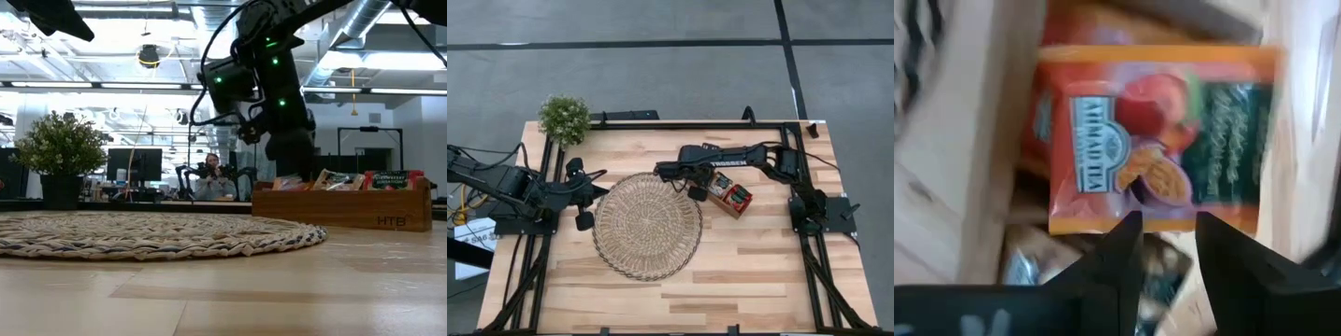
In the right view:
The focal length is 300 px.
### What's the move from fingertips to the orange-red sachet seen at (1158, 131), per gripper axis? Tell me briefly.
5 mm left, 32 mm up and 3 mm forward.

